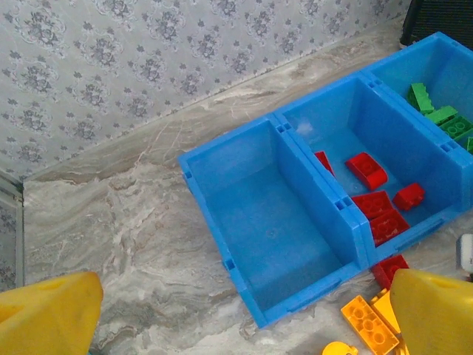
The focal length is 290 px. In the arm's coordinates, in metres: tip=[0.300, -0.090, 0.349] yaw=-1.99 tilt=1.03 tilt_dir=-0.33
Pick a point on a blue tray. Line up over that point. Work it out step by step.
Blue tray: pixel (281, 244)
Spot straight below the gripper: (284, 346)
Error right in the image ≈ 0.005 m
Error up in the image ≈ 0.133 m
Image right, in the arm's axes = (cos(yaw), sin(yaw)) = (cos(-1.99), sin(-1.99)) = (-0.407, -0.913)
Image up, in the arm's axes = (-sin(yaw), cos(yaw)) = (0.913, -0.407)
Move = error right * image right + error up * image up = 0.005 * (-0.407, -0.913) + 0.133 * (0.913, -0.407) = (0.119, -0.059) m
Goal = tip + move = (0.300, -0.090) + (0.119, -0.059) = (0.419, -0.149) m
Length of the move = sqrt(0.119^2 + (-0.059)^2) = 0.133 m
Lined up before the move (within 0.02 m)? 0.133 >= 0.02, so no
